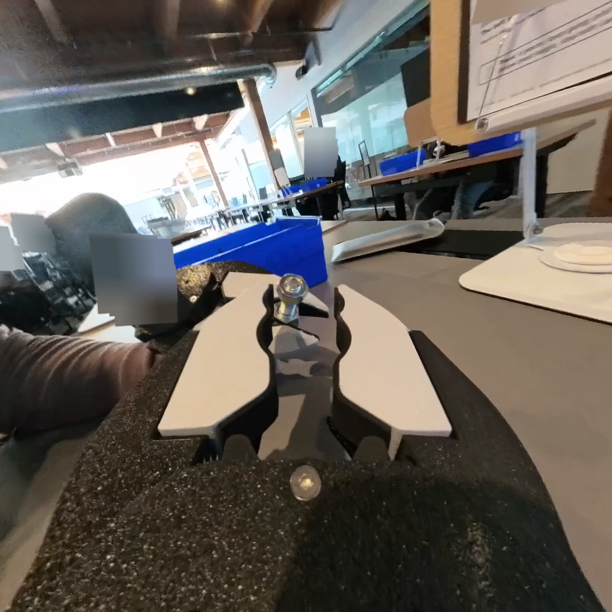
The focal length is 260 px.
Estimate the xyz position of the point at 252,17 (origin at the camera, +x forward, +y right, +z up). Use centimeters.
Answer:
(370.9, -76.7, 416.5)

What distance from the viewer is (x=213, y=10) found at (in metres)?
3.71

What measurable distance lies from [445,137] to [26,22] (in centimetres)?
503.4

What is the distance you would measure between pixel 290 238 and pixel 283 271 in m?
0.05

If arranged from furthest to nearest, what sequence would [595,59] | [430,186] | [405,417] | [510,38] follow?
1. [430,186]
2. [510,38]
3. [595,59]
4. [405,417]

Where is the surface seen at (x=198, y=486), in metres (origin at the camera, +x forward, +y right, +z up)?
(0.048, -0.020, -0.034)

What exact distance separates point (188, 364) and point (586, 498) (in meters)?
0.18

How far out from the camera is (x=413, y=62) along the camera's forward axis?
152.4cm

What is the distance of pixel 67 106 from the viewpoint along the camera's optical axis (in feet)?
12.10

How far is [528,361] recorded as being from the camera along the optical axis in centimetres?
18.9

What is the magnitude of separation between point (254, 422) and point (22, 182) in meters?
7.37

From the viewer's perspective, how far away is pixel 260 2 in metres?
3.43

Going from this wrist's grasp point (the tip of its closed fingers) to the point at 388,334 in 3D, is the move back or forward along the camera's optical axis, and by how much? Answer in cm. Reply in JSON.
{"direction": "back", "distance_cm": 5.2}

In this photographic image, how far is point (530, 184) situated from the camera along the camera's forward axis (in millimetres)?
307

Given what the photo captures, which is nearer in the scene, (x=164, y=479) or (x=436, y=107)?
(x=164, y=479)

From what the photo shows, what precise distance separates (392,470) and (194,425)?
0.05m

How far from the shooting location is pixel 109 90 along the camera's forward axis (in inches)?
138.38

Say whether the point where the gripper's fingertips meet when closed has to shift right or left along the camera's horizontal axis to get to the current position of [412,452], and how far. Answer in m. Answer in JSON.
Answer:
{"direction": "right", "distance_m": 0.025}

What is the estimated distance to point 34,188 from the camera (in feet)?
15.86

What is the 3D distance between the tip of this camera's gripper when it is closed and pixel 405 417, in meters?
0.09

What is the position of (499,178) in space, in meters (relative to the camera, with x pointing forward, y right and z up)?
(1.393, 1.047, 0.695)

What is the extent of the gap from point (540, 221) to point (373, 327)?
19.12 inches

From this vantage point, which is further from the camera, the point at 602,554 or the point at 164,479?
the point at 602,554

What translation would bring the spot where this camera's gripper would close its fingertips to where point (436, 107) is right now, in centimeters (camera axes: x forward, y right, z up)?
(17.8, 16.4, 23.7)

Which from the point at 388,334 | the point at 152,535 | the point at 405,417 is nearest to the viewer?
the point at 152,535

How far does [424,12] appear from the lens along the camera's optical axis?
3.21m

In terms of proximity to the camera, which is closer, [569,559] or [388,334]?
[569,559]
